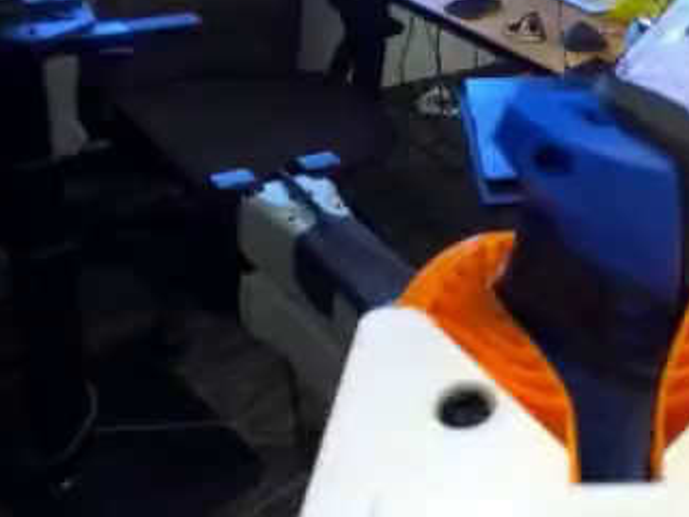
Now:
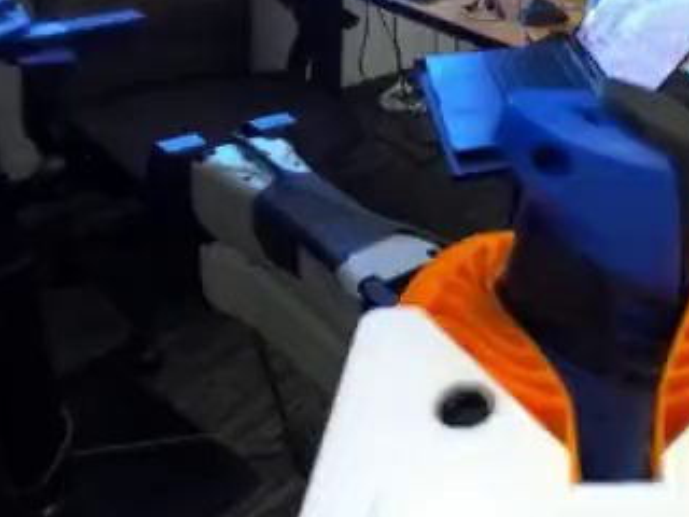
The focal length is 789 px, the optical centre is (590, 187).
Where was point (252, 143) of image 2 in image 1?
[298, 181]
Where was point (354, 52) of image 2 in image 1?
[396, 56]
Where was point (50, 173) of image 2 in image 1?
[95, 152]
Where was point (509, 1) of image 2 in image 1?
[551, 22]
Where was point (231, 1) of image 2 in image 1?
[283, 0]
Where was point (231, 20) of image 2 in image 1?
[281, 19]
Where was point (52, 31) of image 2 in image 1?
[115, 30]
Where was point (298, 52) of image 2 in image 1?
[342, 55]
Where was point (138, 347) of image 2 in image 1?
[165, 331]
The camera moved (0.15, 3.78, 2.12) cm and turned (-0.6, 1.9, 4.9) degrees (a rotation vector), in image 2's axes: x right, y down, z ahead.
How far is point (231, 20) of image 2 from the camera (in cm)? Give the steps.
In image 1: (281, 19)
Lens distortion: small
With the camera's turn undone = (281, 19) rotated by (0.6, -1.9, -4.9) degrees = (236, 37)
Parallax in y = 37 - 20 = 17 px
Pixels from centre = 37 - 187 = -150 px
Depth = (focal length * move down - pixels from centre * move ahead) / parallax = (789 * 3.78 - (-150) * 2.12) / 17 = (2982.42 - (-318)) / 17 = 3300.42 / 17 = 194.1 cm
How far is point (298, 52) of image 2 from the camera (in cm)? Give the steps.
In image 1: (342, 55)
Lens distortion: small
With the camera's turn undone = (342, 55) rotated by (0.6, -1.9, -4.9) degrees = (302, 68)
Parallax in y = 68 - 52 = 16 px
Pixels from centre = 68 - 187 = -119 px
Depth = (focal length * move down - pixels from centre * move ahead) / parallax = (789 * 3.78 - (-119) * 2.12) / 16 = (2982.42 - (-252.28)) / 16 = 3234.7 / 16 = 202.2 cm
